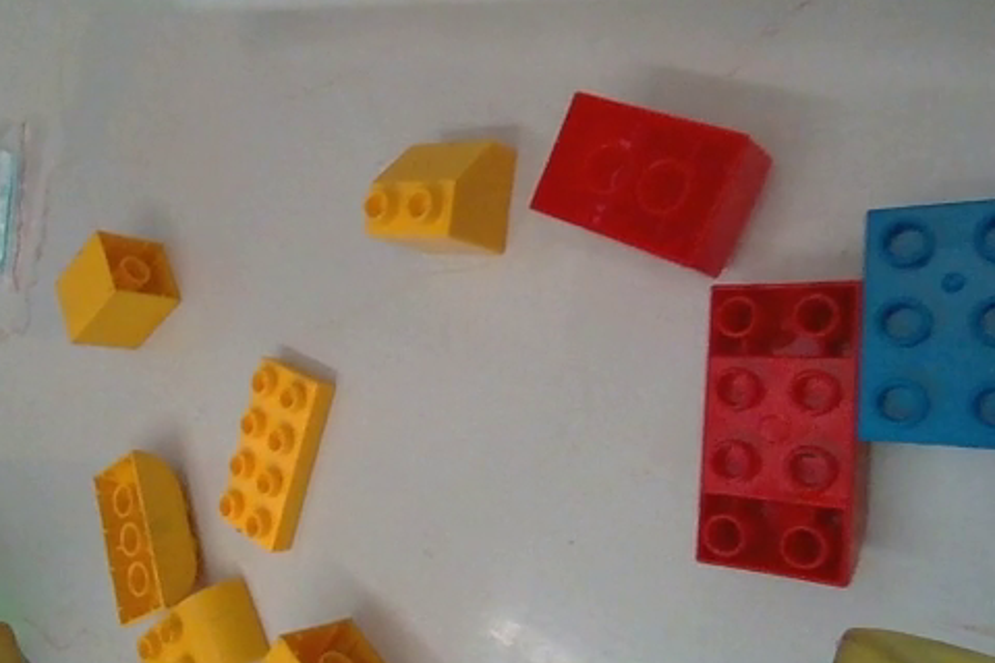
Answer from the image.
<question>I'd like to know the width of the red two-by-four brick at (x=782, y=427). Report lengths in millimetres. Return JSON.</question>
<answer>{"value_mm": 31}</answer>
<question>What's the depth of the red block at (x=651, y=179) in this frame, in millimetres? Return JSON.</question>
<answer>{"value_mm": 194}</answer>
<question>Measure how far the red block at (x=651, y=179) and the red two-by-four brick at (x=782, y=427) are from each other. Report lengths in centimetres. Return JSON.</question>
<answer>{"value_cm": 6.5}</answer>
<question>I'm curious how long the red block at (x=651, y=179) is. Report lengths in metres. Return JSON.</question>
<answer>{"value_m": 0.051}</answer>
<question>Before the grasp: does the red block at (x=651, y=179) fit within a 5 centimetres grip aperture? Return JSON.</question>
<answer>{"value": true}</answer>
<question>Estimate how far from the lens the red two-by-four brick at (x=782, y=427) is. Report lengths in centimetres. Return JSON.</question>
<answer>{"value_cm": 17.4}</answer>
